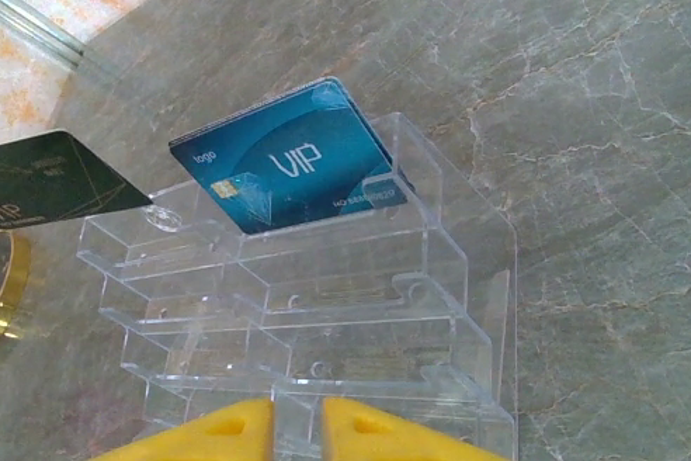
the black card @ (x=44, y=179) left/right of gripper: Left.
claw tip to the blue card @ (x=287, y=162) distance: 125 mm.
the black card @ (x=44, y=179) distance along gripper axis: 124 mm.
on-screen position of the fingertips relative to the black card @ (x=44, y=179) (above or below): Below.
